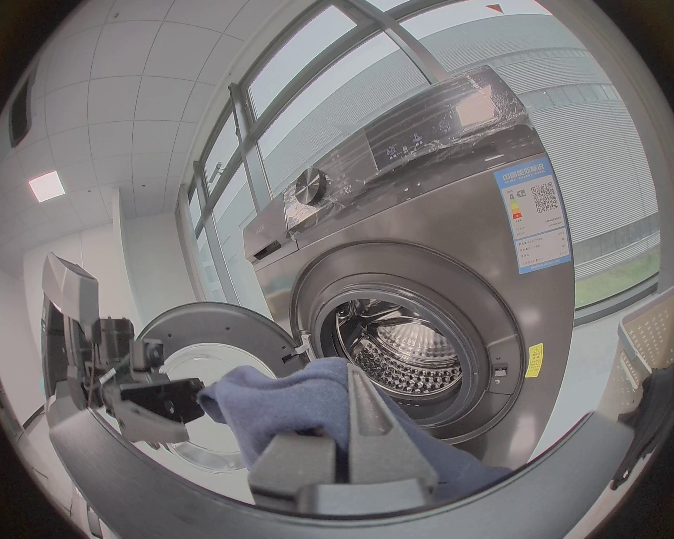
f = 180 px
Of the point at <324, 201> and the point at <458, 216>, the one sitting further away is the point at <324, 201>.
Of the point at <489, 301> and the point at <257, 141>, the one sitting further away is the point at <257, 141>.
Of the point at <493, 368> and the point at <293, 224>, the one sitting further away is the point at <293, 224>.
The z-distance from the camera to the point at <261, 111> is 133 cm.
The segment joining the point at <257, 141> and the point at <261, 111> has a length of 30 cm.
